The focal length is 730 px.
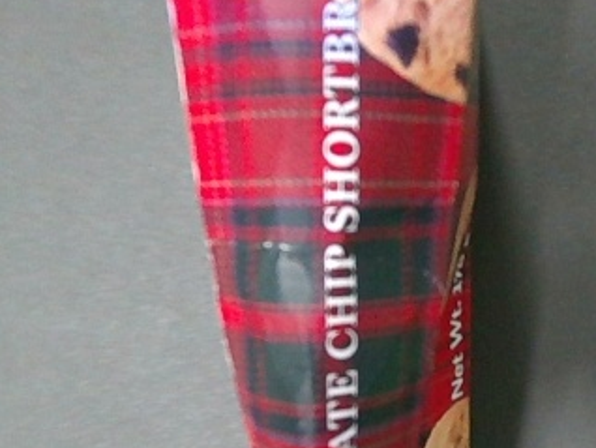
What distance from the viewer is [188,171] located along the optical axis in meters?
0.193

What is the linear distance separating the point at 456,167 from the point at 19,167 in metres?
0.137

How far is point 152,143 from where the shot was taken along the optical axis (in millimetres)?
194

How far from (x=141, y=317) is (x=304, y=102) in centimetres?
12.2

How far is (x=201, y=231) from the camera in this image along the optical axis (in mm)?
194

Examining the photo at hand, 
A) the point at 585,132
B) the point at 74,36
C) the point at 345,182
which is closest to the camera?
the point at 345,182

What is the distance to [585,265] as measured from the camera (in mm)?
177

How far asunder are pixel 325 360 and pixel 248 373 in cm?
1.2

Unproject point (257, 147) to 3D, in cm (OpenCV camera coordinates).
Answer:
(-0.5, -0.9, 9.3)

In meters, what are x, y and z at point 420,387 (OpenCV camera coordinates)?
(0.017, 0.023, 0.101)

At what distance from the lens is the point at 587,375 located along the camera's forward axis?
0.587 feet

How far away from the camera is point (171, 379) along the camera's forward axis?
0.199 m

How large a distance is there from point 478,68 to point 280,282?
0.106 meters

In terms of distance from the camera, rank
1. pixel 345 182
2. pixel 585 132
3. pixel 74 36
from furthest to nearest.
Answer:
pixel 74 36 → pixel 585 132 → pixel 345 182

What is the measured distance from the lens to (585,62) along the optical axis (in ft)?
0.568

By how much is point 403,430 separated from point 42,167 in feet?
0.436

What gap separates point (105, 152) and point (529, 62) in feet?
0.353

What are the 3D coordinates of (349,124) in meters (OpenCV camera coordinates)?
(0.007, -0.012, 0.091)

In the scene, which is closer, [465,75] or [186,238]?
[465,75]

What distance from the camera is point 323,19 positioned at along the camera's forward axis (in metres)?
0.090

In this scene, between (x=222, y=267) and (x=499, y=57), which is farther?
(x=499, y=57)

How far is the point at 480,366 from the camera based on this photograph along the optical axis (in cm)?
18.3

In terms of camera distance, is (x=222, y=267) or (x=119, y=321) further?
(x=119, y=321)
